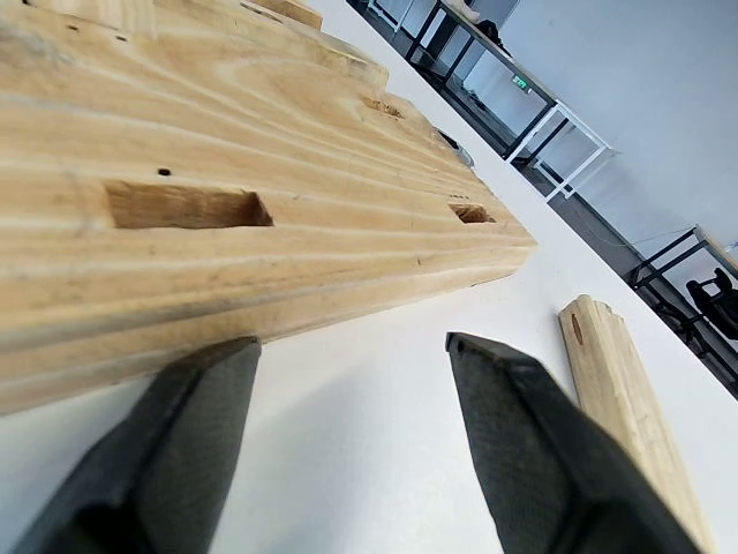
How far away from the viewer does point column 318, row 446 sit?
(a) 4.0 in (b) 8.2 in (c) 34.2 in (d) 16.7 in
(a)
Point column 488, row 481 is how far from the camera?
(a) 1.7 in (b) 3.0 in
(b)
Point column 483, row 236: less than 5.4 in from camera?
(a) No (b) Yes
(a)
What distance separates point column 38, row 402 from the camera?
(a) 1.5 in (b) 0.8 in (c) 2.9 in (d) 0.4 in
(c)
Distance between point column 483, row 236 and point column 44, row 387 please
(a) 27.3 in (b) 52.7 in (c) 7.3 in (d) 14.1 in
(c)
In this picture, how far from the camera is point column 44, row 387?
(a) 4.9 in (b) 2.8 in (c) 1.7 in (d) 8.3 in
(b)
